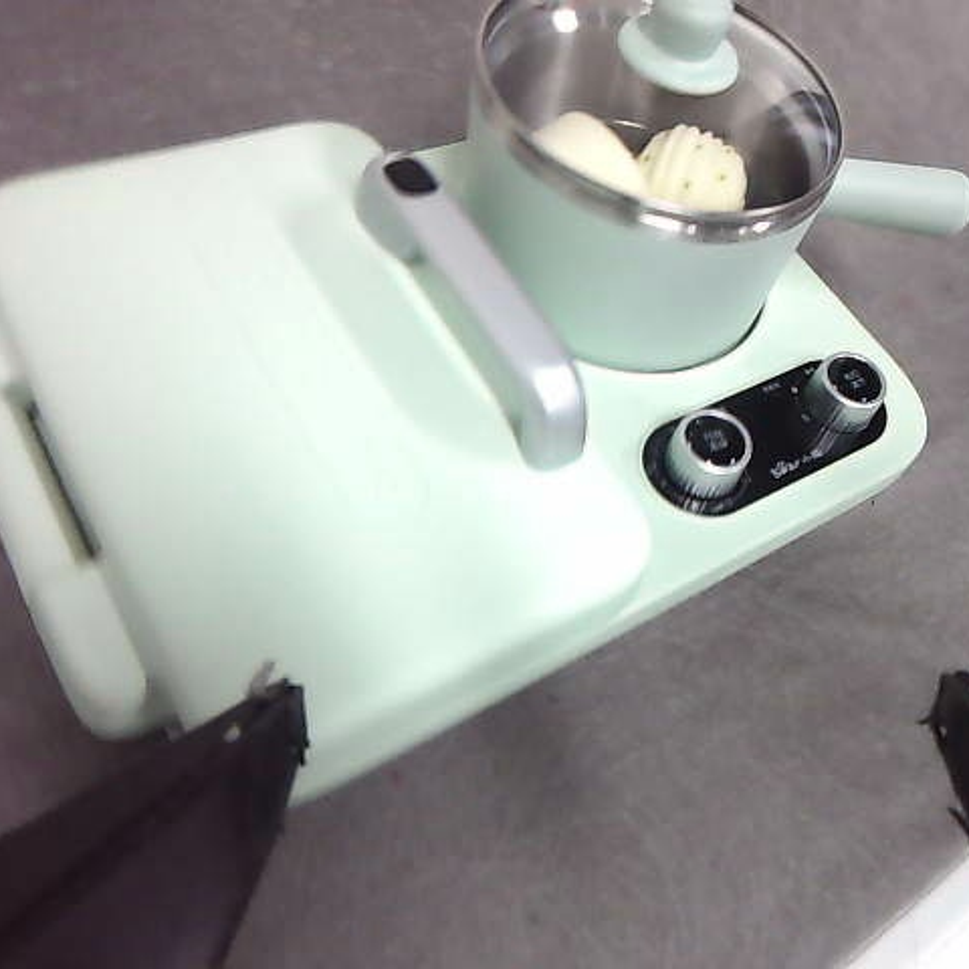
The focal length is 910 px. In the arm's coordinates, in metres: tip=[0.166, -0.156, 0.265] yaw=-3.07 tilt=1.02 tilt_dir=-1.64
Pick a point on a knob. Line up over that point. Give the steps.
Knob: at (709, 453)
Going straight down, the gripper lands: below the image
Error right in the image ≈ 0.071 m
Error up in the image ≈ 0.183 m
Image right, in the arm's axes = (cos(yaw), sin(yaw)) = (cos(-3.07), sin(-3.07)) = (-0.997, -0.072)
Image up, in the arm's axes = (-sin(yaw), cos(yaw)) = (0.072, -0.997)
Move = error right × image right + error up × image up = 0.071 × (-0.997, -0.072) + 0.183 × (0.072, -0.997) = (-0.058, -0.188) m
Goal = tip + move = (0.166, -0.156) + (-0.058, -0.188) = (0.108, -0.344) m
Length of the move = √((-0.058)² + (-0.188)²) = 0.197 m
Lined up already (within 0.02 m)? 0.197 ≥ 0.02, so no
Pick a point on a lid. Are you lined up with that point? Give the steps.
Lid: at (552, 61)
Going straight down, the gripper lands: below the image
Error right in the image ≈ -0.010 m
Error up in the image ≈ 0.331 m
Image right, in the arm's axes = (cos(yaw), sin(yaw)) = (cos(-3.07), sin(-3.07)) = (-0.997, -0.072)
Image up, in the arm's axes = (-sin(yaw), cos(yaw)) = (0.072, -0.997)
Move = error right × image right + error up × image up = -0.010 × (-0.997, -0.072) + 0.331 × (0.072, -0.997) = (0.034, -0.329) m
Goal = tip + move = (0.166, -0.156) + (0.034, -0.329) = (0.200, -0.485) m
Length of the move = √(0.034² + (-0.329)²) = 0.331 m
Lined up (within 0.02 m)? 0.331 ≥ 0.02, so no
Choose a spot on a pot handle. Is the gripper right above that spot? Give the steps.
Pot handle: at (879, 192)
Going straight down, the gripper lands: below the image
Error right in the image ≈ 0.147 m
Error up in the image ≈ 0.315 m
Image right, in the arm's axes = (cos(yaw), sin(yaw)) = (cos(-3.07), sin(-3.07)) = (-0.997, -0.072)
Image up, in the arm's axes = (-sin(yaw), cos(yaw)) = (0.072, -0.997)
Move = error right × image right + error up × image up = 0.147 × (-0.997, -0.072) + 0.315 × (0.072, -0.997) = (-0.124, -0.325) m
Goal = tip + move = (0.166, -0.156) + (-0.124, -0.325) = (0.042, -0.481) m
Length of the move = √((-0.124)² + (-0.325)²) = 0.348 m
Lined up (within 0.02 m)? 0.348 ≥ 0.02, so no
